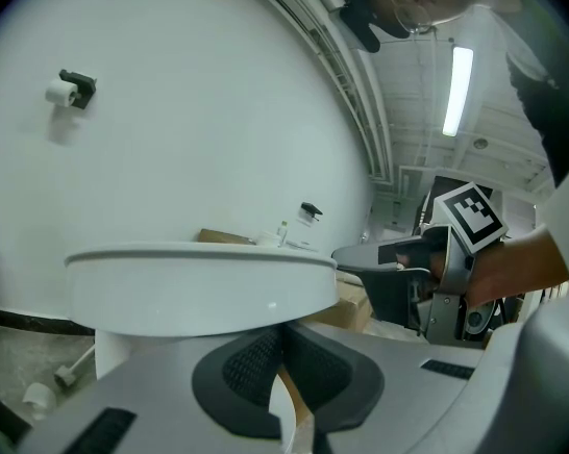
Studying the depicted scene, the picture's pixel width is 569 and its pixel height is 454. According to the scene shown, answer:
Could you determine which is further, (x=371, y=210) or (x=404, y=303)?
(x=371, y=210)

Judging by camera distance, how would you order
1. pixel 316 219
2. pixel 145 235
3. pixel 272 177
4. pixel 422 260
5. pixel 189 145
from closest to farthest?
pixel 422 260 < pixel 145 235 < pixel 189 145 < pixel 272 177 < pixel 316 219

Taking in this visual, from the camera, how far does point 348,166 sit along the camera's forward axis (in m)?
2.172

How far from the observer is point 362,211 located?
3183 millimetres

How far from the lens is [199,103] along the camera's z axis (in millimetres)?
639

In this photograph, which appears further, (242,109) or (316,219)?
(316,219)

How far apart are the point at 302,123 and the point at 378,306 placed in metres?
1.483

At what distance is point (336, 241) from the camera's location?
7.719 feet

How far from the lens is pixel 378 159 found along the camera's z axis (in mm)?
2511

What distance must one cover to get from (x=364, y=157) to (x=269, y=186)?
7.990ft

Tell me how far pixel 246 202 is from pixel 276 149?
1.516 feet

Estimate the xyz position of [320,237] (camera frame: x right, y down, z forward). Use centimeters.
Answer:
(44.5, 13.3, 192.5)

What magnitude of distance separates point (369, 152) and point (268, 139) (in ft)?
6.976

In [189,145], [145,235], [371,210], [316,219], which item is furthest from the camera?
[371,210]

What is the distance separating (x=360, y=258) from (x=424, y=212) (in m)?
4.460

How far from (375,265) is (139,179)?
852 millimetres

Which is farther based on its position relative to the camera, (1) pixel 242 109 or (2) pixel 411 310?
(1) pixel 242 109

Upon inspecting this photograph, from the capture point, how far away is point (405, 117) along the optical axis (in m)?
1.741

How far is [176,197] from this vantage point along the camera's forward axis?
0.673 meters

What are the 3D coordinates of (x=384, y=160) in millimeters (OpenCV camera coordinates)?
(1790, -1220, 2520)

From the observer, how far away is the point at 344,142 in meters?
1.935

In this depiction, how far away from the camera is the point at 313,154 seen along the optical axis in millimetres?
1456

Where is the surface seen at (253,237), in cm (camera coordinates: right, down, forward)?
(-21.9, 7.7, 110.6)
